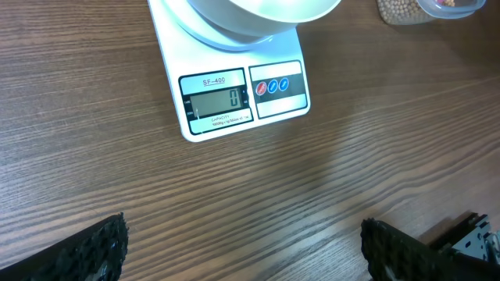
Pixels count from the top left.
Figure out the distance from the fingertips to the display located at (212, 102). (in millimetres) The Euclidean distance from the gripper fingertips to the display located at (212, 102) is 167 millimetres.
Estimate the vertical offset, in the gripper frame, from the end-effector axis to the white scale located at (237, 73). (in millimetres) The up/down offset of the white scale located at (237, 73) from the tool axis, in gripper coordinates, is 22 millimetres up.
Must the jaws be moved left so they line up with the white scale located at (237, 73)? Yep.
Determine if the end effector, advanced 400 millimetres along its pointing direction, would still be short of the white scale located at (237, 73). Nope.
